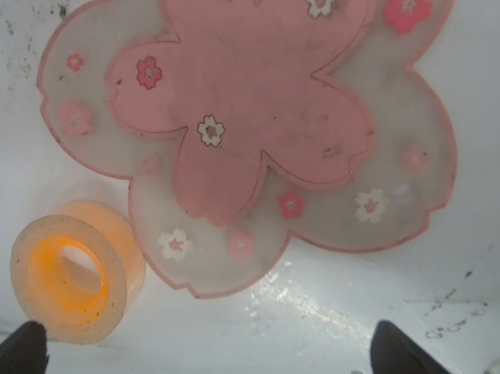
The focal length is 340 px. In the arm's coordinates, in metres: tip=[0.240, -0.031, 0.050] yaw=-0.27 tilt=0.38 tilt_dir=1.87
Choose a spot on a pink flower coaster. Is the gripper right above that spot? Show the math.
Pink flower coaster: pixel (246, 83)
Going straight down, the gripper lands at: (227, 270)
Error right in the image ≈ 0.007 m
Error up in the image ≈ 0.069 m
Image right, in the arm's axes = (cos(yaw), sin(yaw)) = (cos(-0.27), sin(-0.27)) = (0.964, -0.267)
Image up, in the arm's axes = (-sin(yaw), cos(yaw)) = (0.267, 0.964)
Move = error right × image right + error up × image up = 0.007 × (0.964, -0.267) + 0.069 × (0.267, 0.964) = (0.025, 0.065) m
Target = tip + move = (0.240, -0.031) + (0.025, 0.065) = (0.265, 0.034) m
Distance to move = √(0.025² + 0.065²) = 0.070 m
Lined up (within 0.02 m)? 0.070 ≥ 0.02, so no
